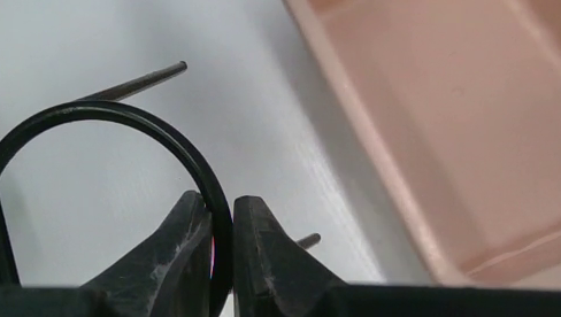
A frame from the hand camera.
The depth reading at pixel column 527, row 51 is 41.9cm.
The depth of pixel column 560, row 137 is 39.8cm.
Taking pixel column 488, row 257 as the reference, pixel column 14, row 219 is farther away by 6.5cm.
